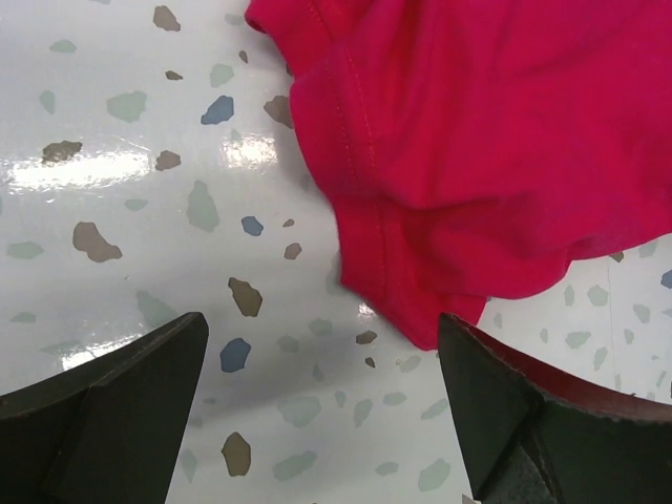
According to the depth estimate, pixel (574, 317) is 8.9 inches from the camera.
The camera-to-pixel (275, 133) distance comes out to 6.9 inches.
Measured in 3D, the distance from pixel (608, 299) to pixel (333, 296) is 6.4 inches.
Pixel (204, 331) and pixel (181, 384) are 1.0 inches apart.
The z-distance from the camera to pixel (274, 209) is 7.0 inches.
